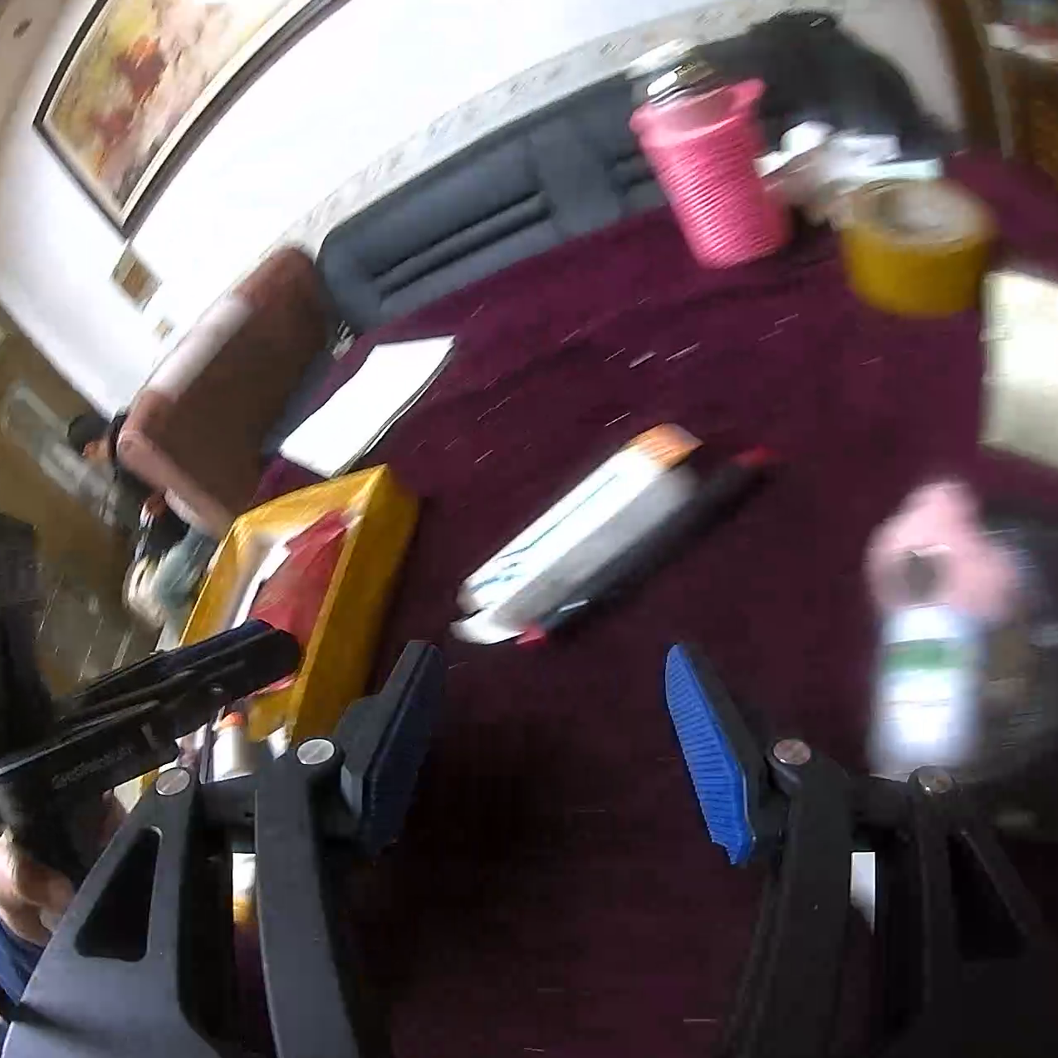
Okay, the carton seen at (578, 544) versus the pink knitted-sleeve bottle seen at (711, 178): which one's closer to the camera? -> Looks like the carton.
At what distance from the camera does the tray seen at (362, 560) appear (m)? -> 0.301 meters or so.
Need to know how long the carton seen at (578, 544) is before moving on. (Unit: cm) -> Somewhere around 16.5 centimeters.
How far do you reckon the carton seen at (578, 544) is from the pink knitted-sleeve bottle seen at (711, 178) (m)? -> Close to 0.275 meters.
